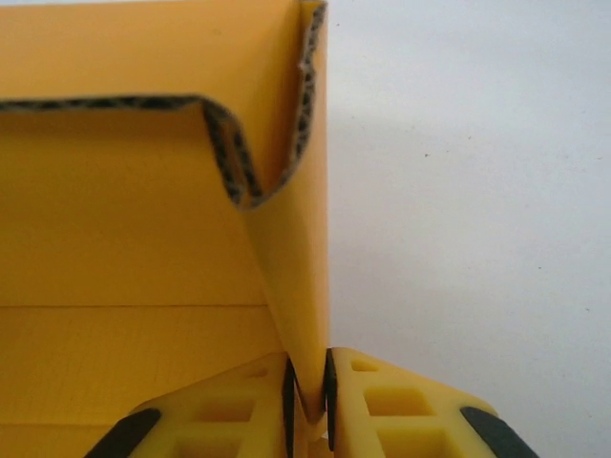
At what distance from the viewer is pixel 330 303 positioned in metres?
0.149

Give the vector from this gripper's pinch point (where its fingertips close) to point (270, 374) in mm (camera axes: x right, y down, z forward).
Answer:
(-9, -5, -16)

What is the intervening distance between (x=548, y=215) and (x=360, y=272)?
0.096 meters

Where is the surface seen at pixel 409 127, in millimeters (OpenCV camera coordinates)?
(54, -53, 196)

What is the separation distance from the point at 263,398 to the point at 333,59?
0.202 meters

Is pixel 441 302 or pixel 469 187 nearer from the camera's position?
pixel 441 302

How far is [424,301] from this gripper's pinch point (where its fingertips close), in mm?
74

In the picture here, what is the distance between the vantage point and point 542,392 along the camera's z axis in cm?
13.6

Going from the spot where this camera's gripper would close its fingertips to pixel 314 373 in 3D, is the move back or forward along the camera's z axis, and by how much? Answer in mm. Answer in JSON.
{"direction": "back", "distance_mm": 22}

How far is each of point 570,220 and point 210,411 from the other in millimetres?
178

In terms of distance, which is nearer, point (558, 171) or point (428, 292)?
point (428, 292)

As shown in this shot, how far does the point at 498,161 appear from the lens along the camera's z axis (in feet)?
0.615

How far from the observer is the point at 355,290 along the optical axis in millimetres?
152

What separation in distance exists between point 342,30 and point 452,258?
0.161 meters

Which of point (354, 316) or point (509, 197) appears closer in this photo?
point (354, 316)

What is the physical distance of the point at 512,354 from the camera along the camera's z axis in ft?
0.467

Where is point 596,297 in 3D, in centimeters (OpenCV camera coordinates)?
(12.1, 2.9, 15.5)

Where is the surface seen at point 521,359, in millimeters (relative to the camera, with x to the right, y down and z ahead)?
(82, 50, 141)

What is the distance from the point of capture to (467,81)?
215 millimetres

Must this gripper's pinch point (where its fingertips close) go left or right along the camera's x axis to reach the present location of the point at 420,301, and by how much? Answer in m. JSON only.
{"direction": "right", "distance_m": 0.045}

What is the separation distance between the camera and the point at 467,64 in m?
0.223

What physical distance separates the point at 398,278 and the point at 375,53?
0.470ft

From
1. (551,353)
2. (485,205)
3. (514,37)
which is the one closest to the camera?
(551,353)

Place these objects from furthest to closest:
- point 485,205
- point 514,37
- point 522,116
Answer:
1. point 514,37
2. point 522,116
3. point 485,205

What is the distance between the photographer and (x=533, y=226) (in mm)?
170

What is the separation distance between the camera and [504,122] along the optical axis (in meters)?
0.201

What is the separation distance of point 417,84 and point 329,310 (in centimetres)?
14.3
